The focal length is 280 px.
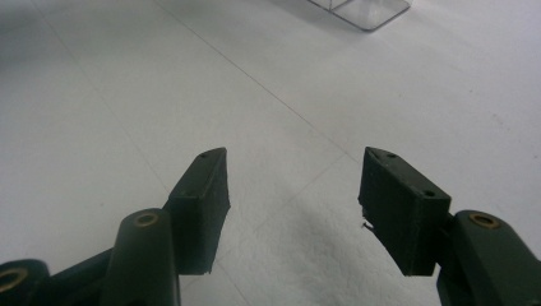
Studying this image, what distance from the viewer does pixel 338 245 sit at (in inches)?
5.43

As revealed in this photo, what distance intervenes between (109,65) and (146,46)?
0.110 ft

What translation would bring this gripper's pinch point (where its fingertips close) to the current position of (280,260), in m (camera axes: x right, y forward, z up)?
(-0.004, 0.023, -0.046)

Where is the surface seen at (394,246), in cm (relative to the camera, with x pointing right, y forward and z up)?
(3.7, 8.1, -2.8)

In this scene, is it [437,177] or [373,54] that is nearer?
[437,177]

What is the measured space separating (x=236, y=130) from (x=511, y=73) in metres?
0.193

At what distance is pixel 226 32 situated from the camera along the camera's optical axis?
237 mm

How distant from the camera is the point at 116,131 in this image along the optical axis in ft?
0.610

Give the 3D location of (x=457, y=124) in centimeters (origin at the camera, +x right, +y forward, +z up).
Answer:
(11.6, 17.1, 1.8)

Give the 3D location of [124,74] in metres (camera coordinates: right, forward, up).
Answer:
(-0.114, 0.216, 0.061)

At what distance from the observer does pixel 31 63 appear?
23.1 centimetres

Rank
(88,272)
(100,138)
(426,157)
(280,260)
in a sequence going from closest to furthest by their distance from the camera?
(88,272)
(280,260)
(426,157)
(100,138)

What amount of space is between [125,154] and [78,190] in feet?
0.108

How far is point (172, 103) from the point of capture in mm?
196

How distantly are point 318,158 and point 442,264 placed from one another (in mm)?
99

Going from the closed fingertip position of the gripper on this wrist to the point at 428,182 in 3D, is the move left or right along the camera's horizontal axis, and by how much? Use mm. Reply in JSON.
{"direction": "right", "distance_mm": 34}

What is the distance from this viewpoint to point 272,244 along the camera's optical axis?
0.140 m

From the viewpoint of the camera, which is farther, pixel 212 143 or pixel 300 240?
pixel 212 143

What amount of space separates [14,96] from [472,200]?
31.5cm

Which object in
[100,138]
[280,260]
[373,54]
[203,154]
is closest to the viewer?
[203,154]

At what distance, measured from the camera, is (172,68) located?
21.7 centimetres

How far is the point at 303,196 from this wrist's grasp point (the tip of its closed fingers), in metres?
0.045

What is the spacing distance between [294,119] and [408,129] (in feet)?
0.235

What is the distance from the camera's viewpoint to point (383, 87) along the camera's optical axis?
0.626ft

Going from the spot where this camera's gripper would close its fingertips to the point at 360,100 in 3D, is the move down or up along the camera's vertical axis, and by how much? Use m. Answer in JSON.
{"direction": "up", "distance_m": 0.042}

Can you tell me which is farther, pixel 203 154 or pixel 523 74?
pixel 523 74

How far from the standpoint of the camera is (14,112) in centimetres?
20.1
